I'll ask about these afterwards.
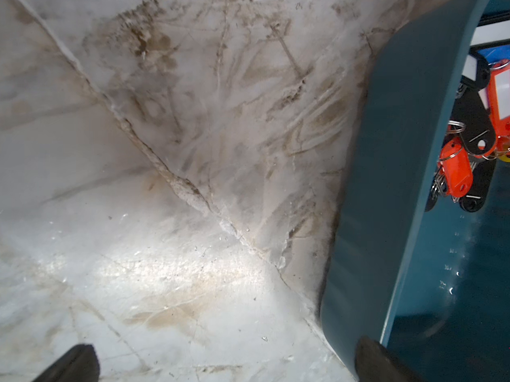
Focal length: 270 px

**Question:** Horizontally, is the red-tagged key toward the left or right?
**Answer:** right

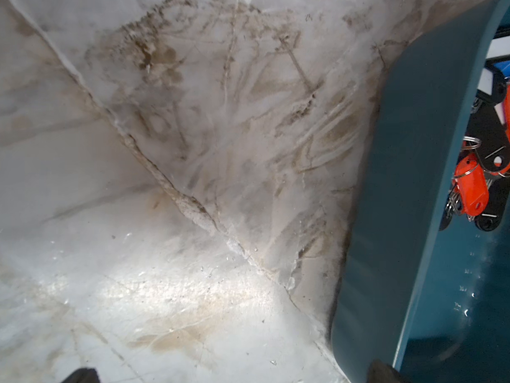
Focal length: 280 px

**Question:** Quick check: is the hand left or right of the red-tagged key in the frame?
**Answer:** left

